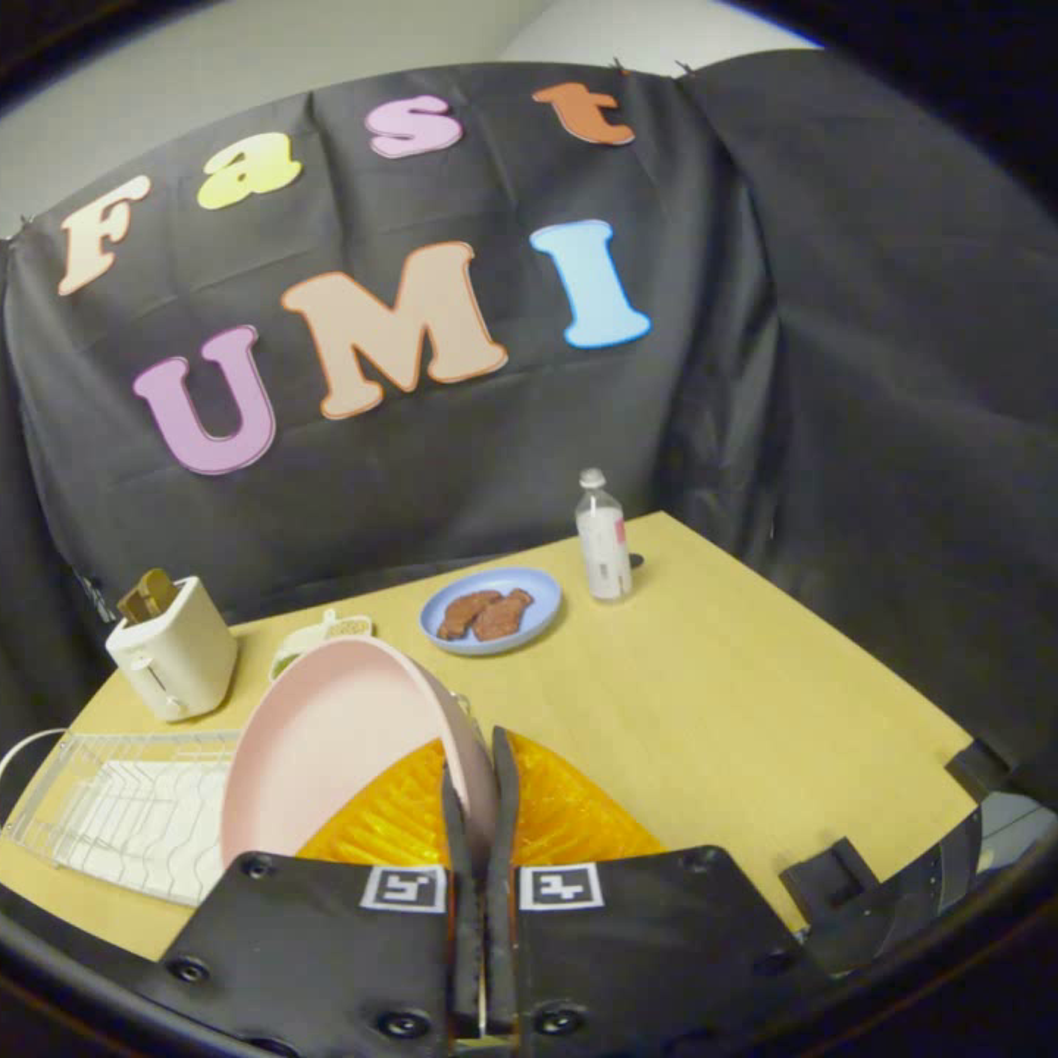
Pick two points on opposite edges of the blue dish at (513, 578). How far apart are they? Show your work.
Physical span ≈ 19.7 cm
Edges: (424, 630), (560, 593)
Apparent span = √((560 − 424)² + (630 − 593)²) = 141 px
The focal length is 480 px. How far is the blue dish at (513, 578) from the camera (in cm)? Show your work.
Distance = focal length × physical span ÷ apparent span = 480 × 19.7 ÷ 141 = 67.1 cm
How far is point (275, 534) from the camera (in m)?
0.92
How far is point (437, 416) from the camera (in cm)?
84.4
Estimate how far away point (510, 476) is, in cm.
88.2
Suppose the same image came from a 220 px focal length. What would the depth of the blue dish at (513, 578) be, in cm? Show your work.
Distance = focal length × physical span ÷ apparent span = 220 × 19.7 ÷ 141 = 30.7 cm
